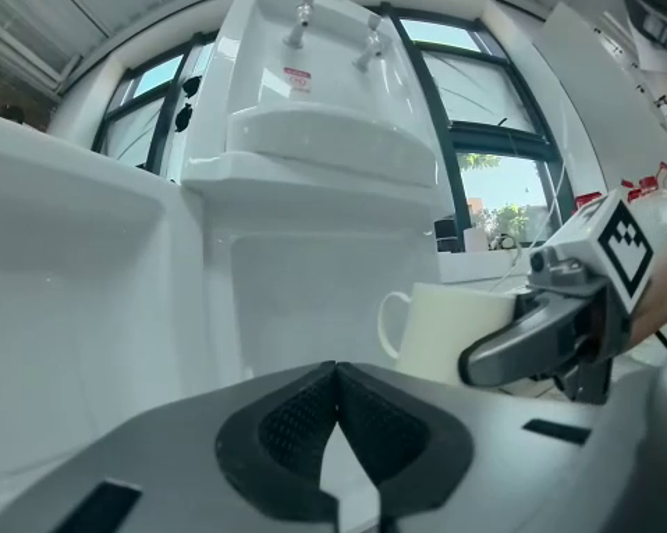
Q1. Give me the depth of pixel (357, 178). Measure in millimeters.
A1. I'd estimate 174 millimeters.

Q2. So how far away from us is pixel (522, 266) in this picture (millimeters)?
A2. About 617 millimeters from the camera.

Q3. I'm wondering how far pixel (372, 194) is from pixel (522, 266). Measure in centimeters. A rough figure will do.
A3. Roughly 79 centimeters in a straight line.

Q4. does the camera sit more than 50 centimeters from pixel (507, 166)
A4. Yes.

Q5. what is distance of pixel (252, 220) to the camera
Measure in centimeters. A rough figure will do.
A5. 17 centimeters from the camera.

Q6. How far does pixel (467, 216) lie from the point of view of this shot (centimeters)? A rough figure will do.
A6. Looks like 88 centimeters.

